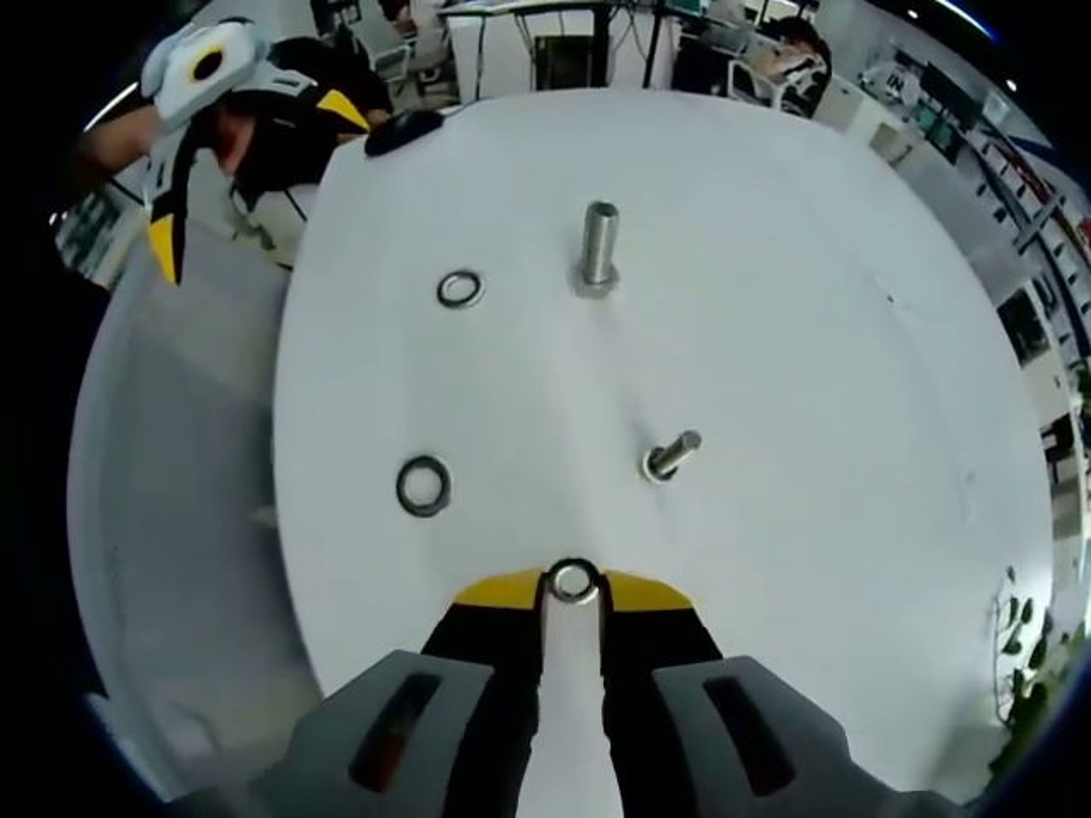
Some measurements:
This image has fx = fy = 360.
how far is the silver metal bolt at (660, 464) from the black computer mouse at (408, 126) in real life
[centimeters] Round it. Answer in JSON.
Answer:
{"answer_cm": 47}
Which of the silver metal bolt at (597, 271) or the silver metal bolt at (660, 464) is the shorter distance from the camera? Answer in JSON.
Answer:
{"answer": "silver metal bolt at (660, 464)"}
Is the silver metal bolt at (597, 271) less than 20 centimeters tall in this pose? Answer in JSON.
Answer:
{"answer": true}
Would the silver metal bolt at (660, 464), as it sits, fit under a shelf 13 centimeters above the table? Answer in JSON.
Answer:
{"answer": true}
